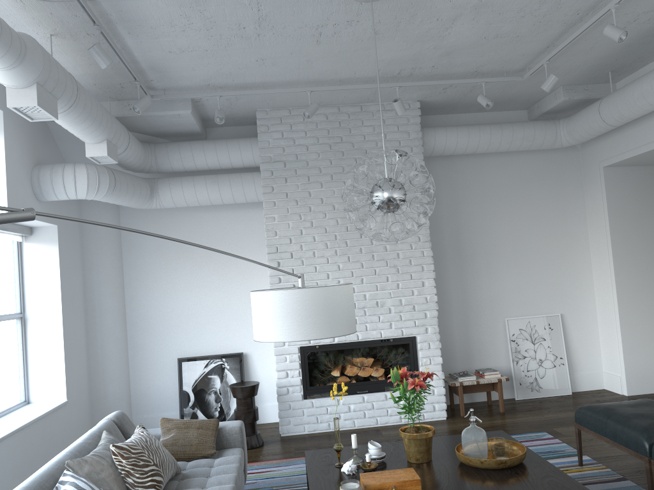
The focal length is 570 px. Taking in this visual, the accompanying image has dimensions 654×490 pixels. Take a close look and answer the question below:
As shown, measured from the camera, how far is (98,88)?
474cm

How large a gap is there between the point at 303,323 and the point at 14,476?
10.2 ft

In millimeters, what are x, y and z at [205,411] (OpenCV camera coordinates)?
(-1260, 1729, 5864)

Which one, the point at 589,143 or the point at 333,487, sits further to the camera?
the point at 589,143

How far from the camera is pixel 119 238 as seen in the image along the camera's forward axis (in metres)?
5.99

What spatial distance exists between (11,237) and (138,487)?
9.65 feet

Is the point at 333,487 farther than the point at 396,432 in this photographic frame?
No

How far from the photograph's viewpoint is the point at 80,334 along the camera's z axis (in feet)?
18.0

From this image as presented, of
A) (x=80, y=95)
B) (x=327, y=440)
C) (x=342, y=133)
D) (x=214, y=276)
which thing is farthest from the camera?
(x=214, y=276)

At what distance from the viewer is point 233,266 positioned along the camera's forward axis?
6112mm

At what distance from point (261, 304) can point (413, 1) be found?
2.44 m

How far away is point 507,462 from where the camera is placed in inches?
117

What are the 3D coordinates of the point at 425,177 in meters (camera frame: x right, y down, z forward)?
(0.99, -0.69, 5.73)

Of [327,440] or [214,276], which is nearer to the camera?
[327,440]

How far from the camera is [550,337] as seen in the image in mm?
6295

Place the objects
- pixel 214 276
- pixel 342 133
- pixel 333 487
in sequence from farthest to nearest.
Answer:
pixel 214 276, pixel 342 133, pixel 333 487

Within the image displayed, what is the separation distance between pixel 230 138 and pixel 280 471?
3505 mm

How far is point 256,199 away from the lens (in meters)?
5.78

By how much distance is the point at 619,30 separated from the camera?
3.72 m

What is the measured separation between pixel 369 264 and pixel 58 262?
9.49 feet

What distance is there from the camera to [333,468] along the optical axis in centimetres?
325

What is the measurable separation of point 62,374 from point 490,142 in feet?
15.5

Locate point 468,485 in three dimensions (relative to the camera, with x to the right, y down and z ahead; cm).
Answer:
(71, 121, 283)
